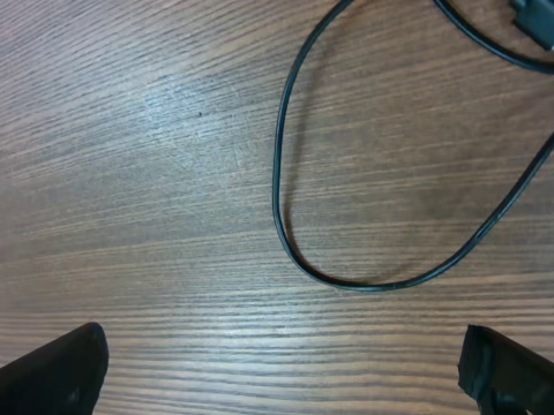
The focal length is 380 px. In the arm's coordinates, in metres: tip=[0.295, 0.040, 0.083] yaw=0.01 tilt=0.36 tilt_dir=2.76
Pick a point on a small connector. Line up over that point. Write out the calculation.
Small connector: pixel (548, 17)
Where the gripper would land: (355, 225)
Offset right in the picture ≈ 0.063 m
Offset up in the picture ≈ 0.085 m
Picture right, in the arm's axes = (cos(yaw), sin(yaw)) = (cos(0.01), sin(0.01)) = (1.000, 0.010)
Picture up, in the arm's axes = (-sin(yaw), cos(yaw)) = (-0.010, 1.000)
Move = offset right × picture right + offset up × picture up = 0.063 × (1.000, 0.010) + 0.085 × (-0.010, 1.000) = (0.062, 0.086) m
Goal = tip + move = (0.295, 0.040) + (0.062, 0.086) = (0.357, 0.126) m
Distance to move = √(0.062² + 0.086²) = 0.106 m
Lined up before the move (within 0.02 m)? 0.106 ≥ 0.02, so no
